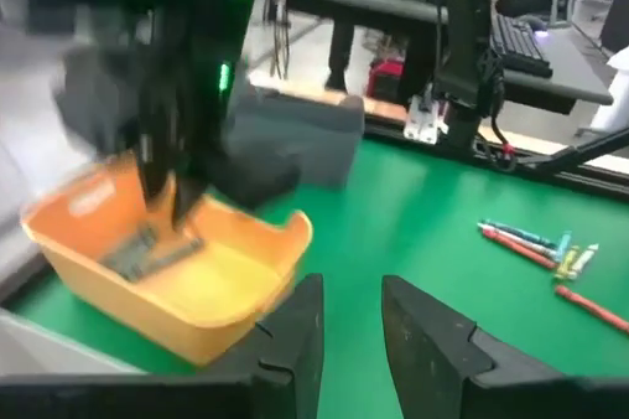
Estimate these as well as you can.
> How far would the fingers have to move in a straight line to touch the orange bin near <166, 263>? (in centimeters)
31.8 centimeters.
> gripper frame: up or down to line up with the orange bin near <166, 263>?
Down.
